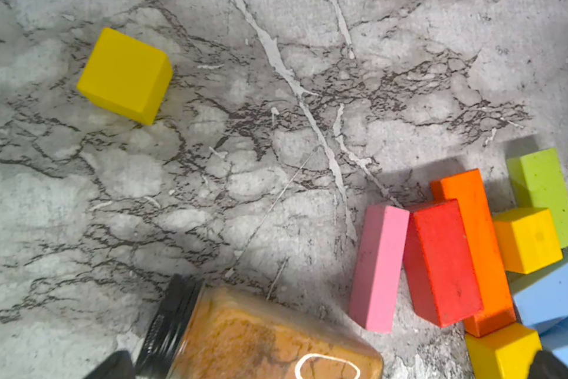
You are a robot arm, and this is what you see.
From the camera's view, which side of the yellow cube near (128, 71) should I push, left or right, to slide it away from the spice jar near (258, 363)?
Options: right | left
right
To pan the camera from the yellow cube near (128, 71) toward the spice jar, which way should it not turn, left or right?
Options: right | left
left
